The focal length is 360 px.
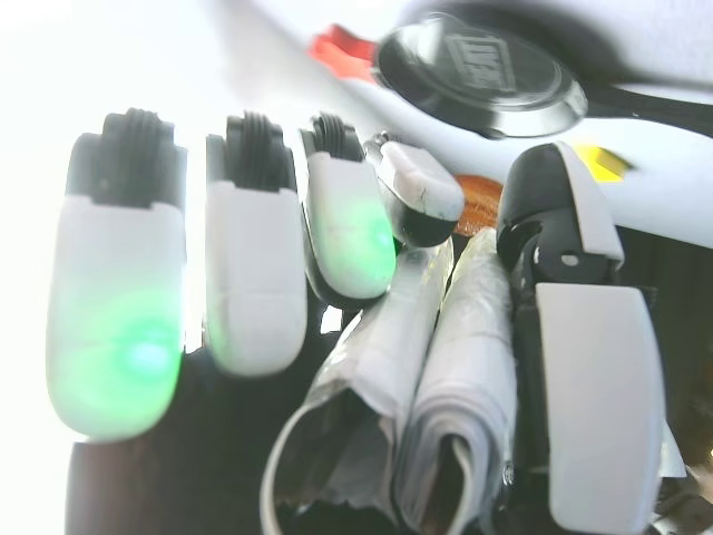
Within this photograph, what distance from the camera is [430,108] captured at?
0.961 ft

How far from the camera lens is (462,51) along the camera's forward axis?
0.744ft

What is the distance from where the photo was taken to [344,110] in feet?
1.345
